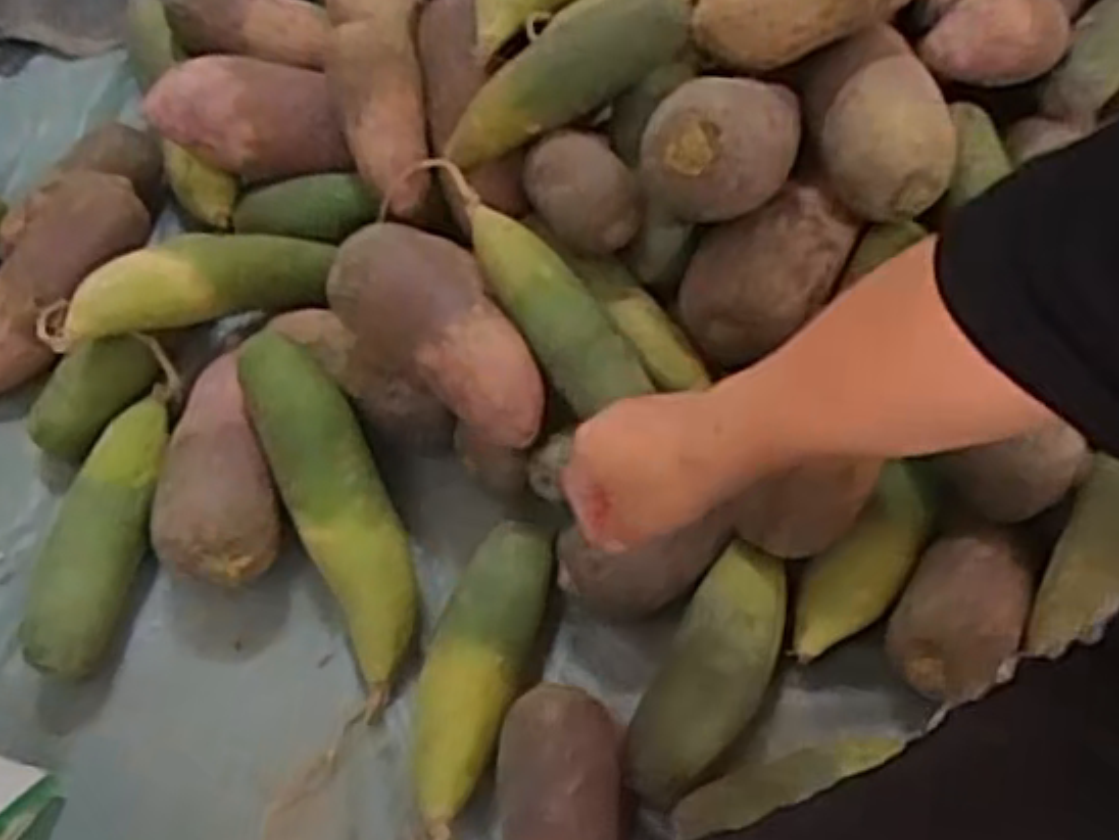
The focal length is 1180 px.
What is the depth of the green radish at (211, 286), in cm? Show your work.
Endpoints: (68, 304), (336, 255)
Physical size ≈ 18.1 cm
Size in pixels = √((336 − 68)² + (304 − 255)²) = 272 px
Distance from the camera = focal length × physical size ÷ size in pixels = 1180 × 18.1 ÷ 272 = 78.5 cm
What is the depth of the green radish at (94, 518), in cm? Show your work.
Endpoints: (152, 390), (55, 679)
Physical size ≈ 19.4 cm
Size in pixels = √((152 − 55)² + (679 − 390)²) = 305 px
Distance from the camera = focal length × physical size ÷ size in pixels = 1180 × 19.4 ÷ 305 = 75.1 cm
